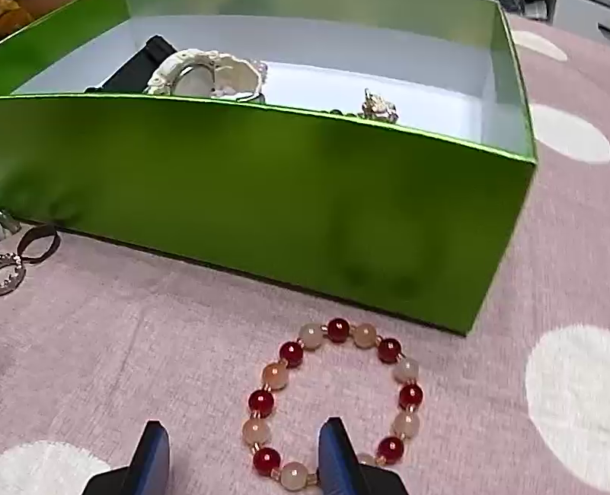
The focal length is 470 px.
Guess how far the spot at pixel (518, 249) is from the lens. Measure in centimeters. It's about 19.7 centimeters away.
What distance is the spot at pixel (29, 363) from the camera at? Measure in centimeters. Estimated at 15.0 centimeters.
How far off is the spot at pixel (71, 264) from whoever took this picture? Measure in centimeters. About 18.7 centimeters.
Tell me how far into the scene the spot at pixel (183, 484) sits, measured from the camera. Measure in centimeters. I'd estimate 12.2 centimeters.
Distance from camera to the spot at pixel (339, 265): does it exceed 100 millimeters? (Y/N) Y
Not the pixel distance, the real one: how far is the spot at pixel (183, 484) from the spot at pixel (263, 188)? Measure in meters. About 0.094 meters.
